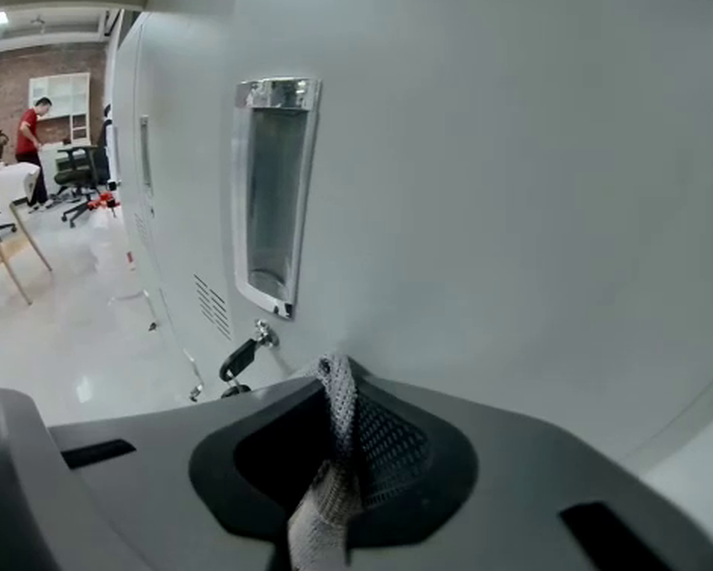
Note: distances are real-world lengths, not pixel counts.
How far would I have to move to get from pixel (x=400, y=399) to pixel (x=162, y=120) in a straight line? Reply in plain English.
The distance separating pixel (x=400, y=399) and pixel (x=162, y=120) is roughly 297 millimetres.
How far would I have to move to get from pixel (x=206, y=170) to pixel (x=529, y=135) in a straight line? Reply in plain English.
The distance separating pixel (x=206, y=170) and pixel (x=529, y=135) is roughly 188 millimetres.
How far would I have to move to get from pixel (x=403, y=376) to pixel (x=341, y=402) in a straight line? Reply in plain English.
The distance separating pixel (x=403, y=376) and pixel (x=341, y=402) is roughly 29 millimetres.
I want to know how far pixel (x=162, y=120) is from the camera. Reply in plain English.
Measured from the camera, pixel (x=162, y=120) is 148 millimetres away.
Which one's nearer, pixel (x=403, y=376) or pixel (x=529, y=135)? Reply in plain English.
Between pixel (x=403, y=376) and pixel (x=529, y=135), the one closer to the camera is pixel (x=529, y=135).
